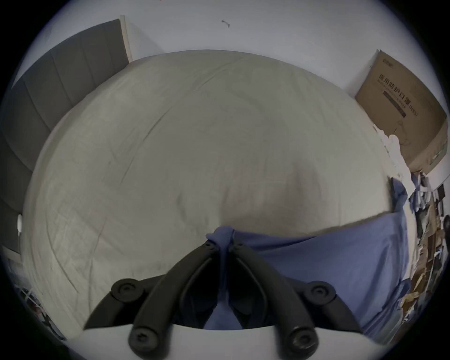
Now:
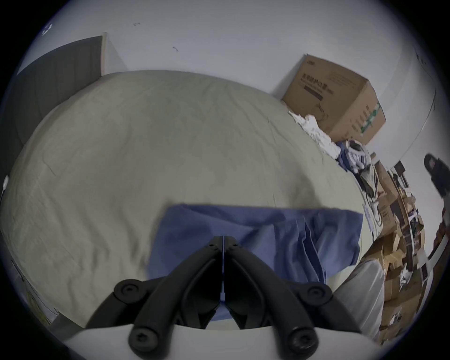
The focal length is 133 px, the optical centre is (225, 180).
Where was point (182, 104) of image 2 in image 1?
[289, 124]
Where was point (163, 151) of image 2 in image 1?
hidden
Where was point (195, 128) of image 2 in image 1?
[334, 203]
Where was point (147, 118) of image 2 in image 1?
[239, 170]
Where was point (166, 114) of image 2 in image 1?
[277, 157]
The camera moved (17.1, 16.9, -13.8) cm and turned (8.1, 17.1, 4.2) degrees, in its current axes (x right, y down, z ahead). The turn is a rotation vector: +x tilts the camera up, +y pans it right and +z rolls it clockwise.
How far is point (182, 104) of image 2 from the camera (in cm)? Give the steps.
In image 1: (289, 124)
Lens distortion: too large to triangulate
Depth by eye: about 36.0 cm
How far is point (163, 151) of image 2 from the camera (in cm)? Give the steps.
In image 1: hidden, so can't triangulate
Depth by eye: about 23.2 cm
